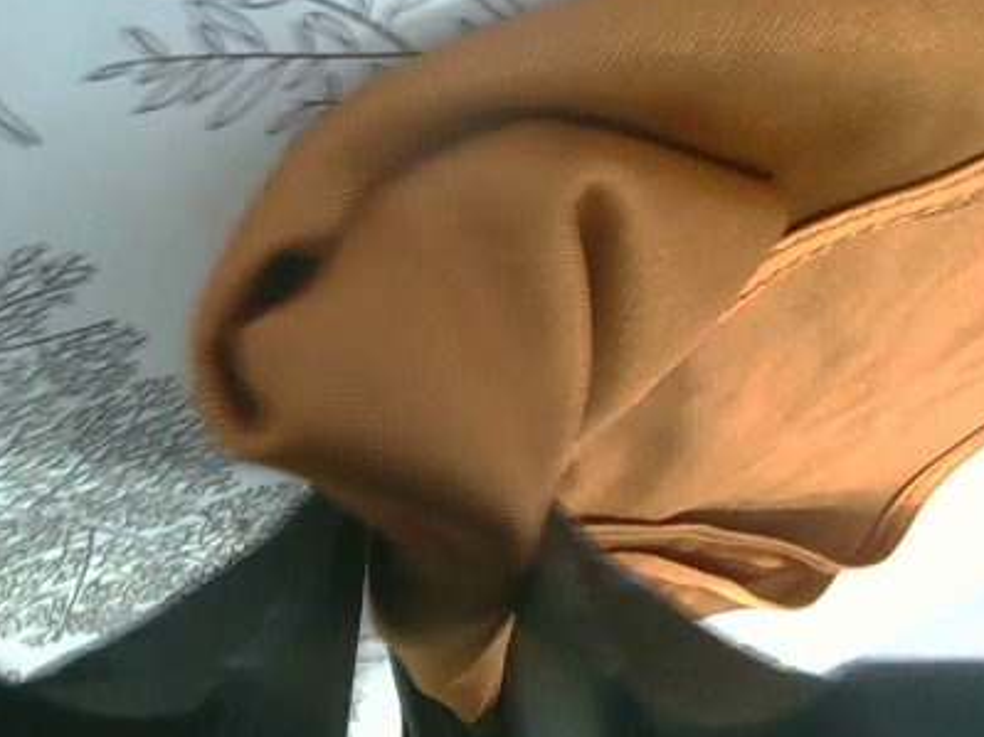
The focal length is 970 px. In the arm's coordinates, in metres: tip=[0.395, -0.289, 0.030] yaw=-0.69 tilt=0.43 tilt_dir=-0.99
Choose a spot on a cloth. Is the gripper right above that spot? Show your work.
Cloth: pixel (694, 257)
Where the gripper would land: (432, 493)
Error right in the image ≈ 0.030 m
Error up in the image ≈ 0.048 m
Image right, in the arm's axes = (cos(yaw), sin(yaw)) = (cos(-0.69), sin(-0.69)) = (0.771, -0.637)
Image up, in the arm's axes = (-sin(yaw), cos(yaw)) = (0.637, 0.771)
Move = error right * image right + error up * image up = 0.030 * (0.771, -0.637) + 0.048 * (0.637, 0.771) = (0.054, 0.018) m
Target = tip + move = (0.395, -0.289) + (0.054, 0.018) = (0.449, -0.271) m
Distance to move = sqrt(0.054^2 + 0.018^2) = 0.057 m
Lined up (within 0.02 m)? 0.057 >= 0.02, so no
